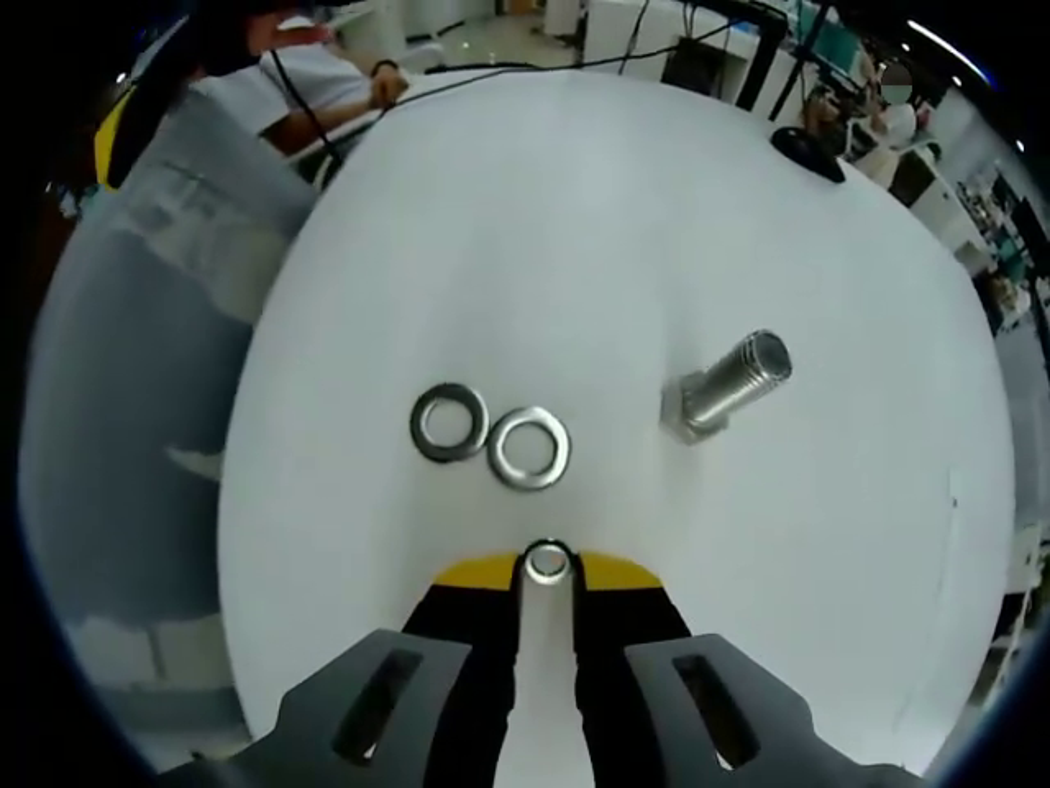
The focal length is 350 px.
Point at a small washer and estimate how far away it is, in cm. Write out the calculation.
Pixel: (522, 480)
Edge pixels: (529, 407), (529, 490)
Size in pixels = 490 - 407 = 83 px
True size ≈ 3.4 cm
Distance = focal length * true size / size in pixels = 350 * 3.4 / 83 = 14.3 cm
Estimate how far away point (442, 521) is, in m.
0.135
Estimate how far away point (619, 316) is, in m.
0.162
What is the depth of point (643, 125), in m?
0.221
